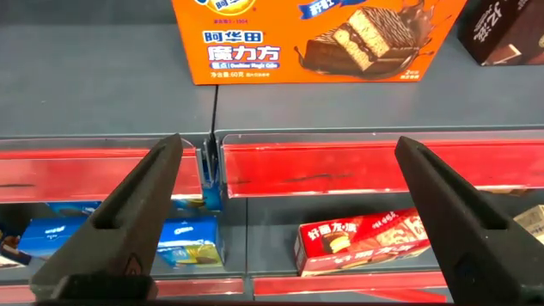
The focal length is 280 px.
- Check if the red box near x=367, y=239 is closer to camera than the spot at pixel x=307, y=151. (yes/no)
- No.
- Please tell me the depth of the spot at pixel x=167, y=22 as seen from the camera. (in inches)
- 10.1 in.
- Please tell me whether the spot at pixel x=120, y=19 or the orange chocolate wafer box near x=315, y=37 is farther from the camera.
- The spot at pixel x=120, y=19.
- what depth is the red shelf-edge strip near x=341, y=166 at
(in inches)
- 7.7 in.
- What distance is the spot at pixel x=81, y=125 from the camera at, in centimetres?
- 19.2 cm.
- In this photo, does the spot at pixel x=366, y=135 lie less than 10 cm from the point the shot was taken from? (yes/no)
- No.
